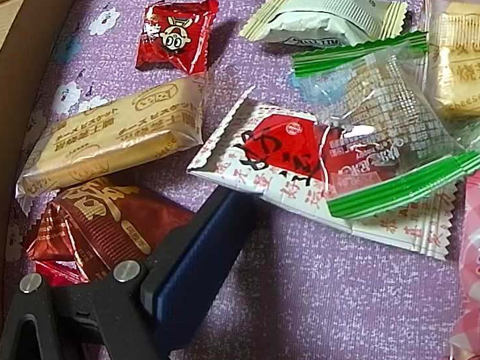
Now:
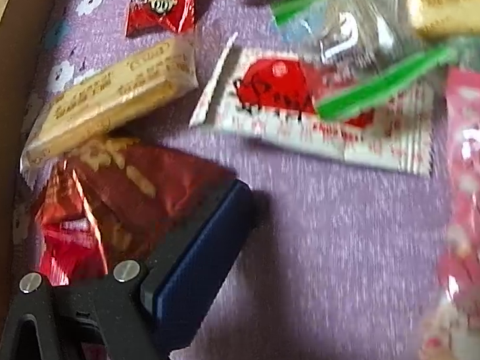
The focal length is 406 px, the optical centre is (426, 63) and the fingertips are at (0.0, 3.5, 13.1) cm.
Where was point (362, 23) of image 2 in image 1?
[386, 98]
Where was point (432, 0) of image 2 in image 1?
[465, 74]
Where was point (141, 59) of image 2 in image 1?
[147, 100]
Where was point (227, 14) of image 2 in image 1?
[242, 59]
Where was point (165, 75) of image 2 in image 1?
[169, 127]
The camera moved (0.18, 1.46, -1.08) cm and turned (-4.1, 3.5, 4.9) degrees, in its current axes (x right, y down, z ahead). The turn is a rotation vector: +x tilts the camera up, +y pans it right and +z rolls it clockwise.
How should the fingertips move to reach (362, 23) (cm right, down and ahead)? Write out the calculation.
Match in image 1: (386, 98)
Lens distortion: small
Corrected for the turn = (386, 98) rotated by (4.1, -3.5, -4.9) degrees = (363, 73)
Disparity in y = 73 - 23 = 50 px
Pixels from centre = 73 - 63 = 10 px
Depth = (focal length * move down - pixels from centre * move ahead) / disparity = (406 * 1.46 - 10 * (-1.08)) / 50 = (592.76 - (-10.8)) / 50 = 603.56 / 50 = 12.1 cm
Right of the camera = (x - centre x) * depth / focal length = (362 - 426) * 12.1 / 406 = -1.9 cm
Down from the camera = (y - centre y) * depth / focal length = (23 - 63) * 12.1 / 406 = -1.2 cm
Offset = (right, down, depth) - fingertips = (-1.9, -1.2, 12.1) - (0.0, 3.5, 13.1) = (-1.9, -4.7, -1.0) cm
Between the fingers? no
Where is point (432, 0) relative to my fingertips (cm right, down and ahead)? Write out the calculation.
Match in image 1: (465, 74)
Lens distortion: small
Corrected for the turn = (465, 74) rotated by (4.1, -3.5, -4.9) degrees = (440, 43)
Disparity in y = 43 - 0 = 43 px
Pixels from centre = 43 - 63 = -20 px
Depth = (focal length * move down - pixels from centre * move ahead) / disparity = (406 * 1.46 - (-20) * (-1.08)) / 43 = (592.76 - 21.6) / 43 = 571.16 / 43 = 13.3 cm
Right of the camera = (x - centre x) * depth / focal length = (432 - 426) * 13.3 / 406 = 0.2 cm
Down from the camera = (y - centre y) * depth / focal length = (0 - 63) * 13.3 / 406 = -2.1 cm
Offset = (right, down, depth) - fingertips = (0.2, -2.1, 13.3) - (0.0, 3.5, 13.1) = (0.2, -5.6, 0.2) cm
Between the fingers? no
